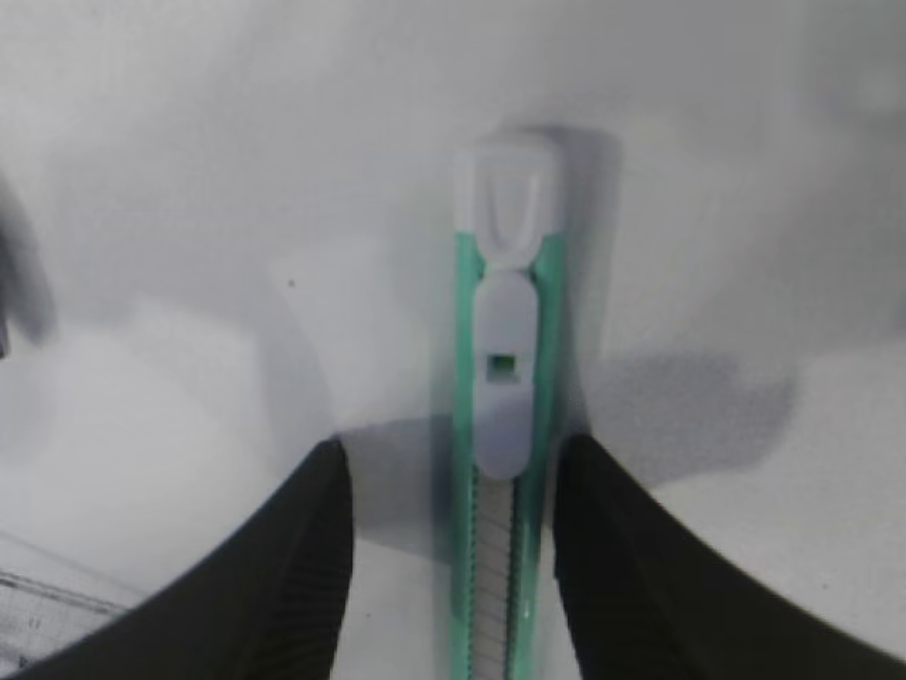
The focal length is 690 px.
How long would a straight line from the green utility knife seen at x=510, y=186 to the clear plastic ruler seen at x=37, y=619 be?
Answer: 0.12 metres.
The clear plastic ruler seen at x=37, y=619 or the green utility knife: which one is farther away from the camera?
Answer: The clear plastic ruler.
